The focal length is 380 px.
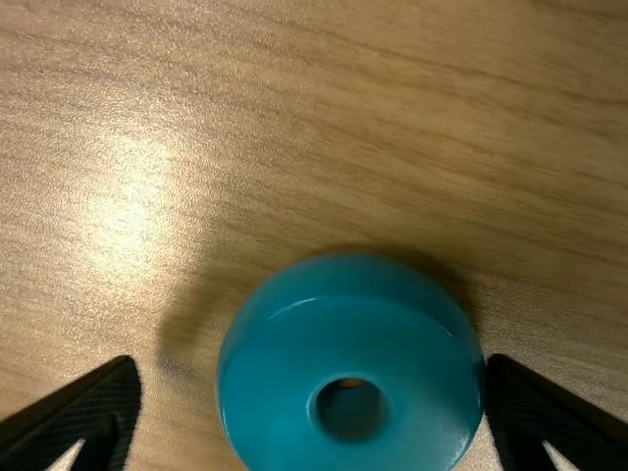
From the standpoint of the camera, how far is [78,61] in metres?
0.082

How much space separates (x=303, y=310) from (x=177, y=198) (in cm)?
4.1

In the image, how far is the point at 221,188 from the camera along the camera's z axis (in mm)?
89

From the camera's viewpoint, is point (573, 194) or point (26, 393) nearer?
point (573, 194)

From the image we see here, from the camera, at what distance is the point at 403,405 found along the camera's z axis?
7.9 cm

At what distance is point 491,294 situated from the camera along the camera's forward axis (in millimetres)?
93

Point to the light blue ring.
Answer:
(285, 392)

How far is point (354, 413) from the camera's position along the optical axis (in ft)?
0.292

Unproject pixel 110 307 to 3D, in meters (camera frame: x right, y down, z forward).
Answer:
(-0.052, 0.019, 0.099)

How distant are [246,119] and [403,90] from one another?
34mm

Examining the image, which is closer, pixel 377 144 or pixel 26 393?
pixel 377 144

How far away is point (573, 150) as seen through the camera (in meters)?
0.083

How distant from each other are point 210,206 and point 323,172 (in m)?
0.028

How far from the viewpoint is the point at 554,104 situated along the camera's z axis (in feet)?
0.262

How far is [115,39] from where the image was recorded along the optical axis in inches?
3.16

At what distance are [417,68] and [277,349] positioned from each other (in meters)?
0.065

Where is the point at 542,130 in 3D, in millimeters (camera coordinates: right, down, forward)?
(51, -23, 82)
